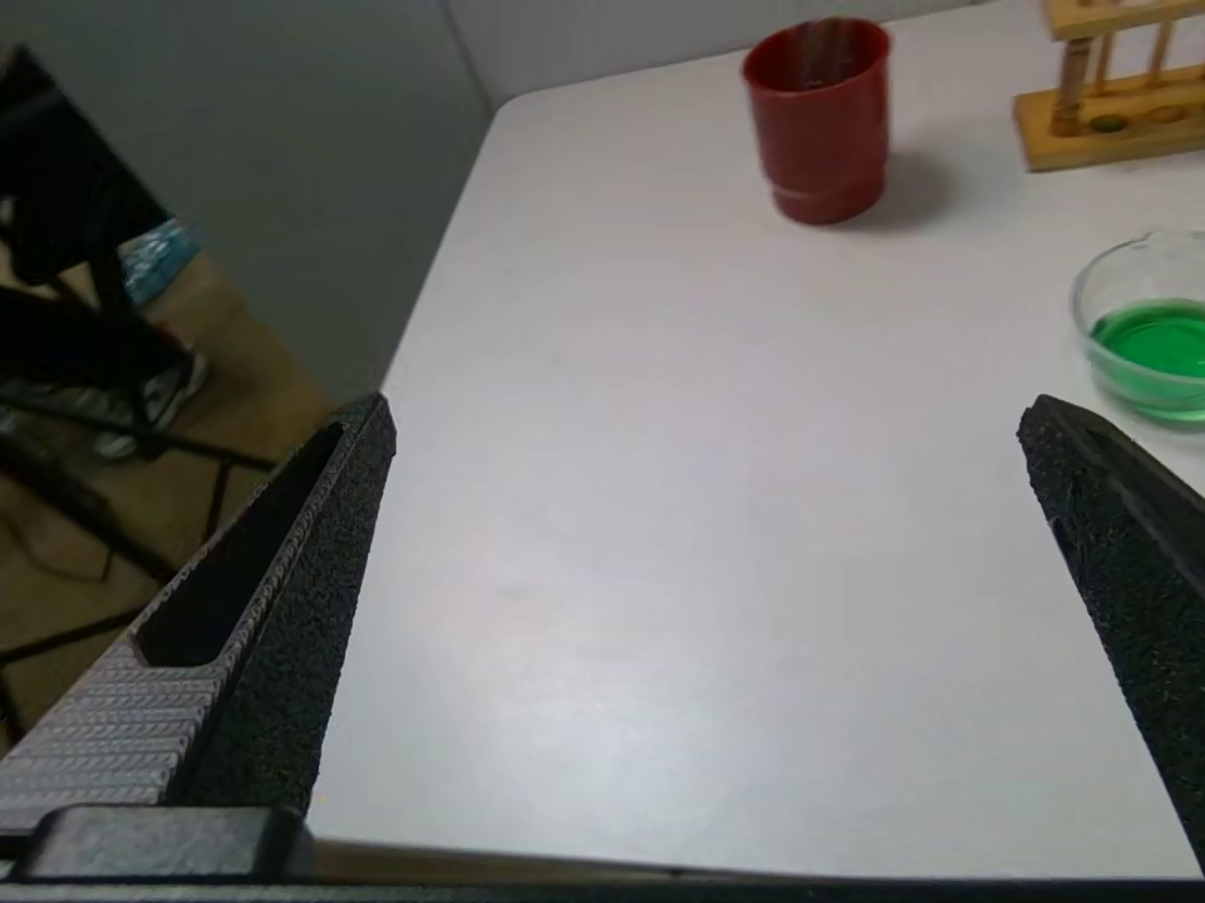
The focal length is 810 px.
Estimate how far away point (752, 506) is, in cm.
38.1
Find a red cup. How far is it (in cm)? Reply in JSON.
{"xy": [819, 67], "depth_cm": 48.3}
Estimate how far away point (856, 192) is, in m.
0.476
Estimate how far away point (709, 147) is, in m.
0.572
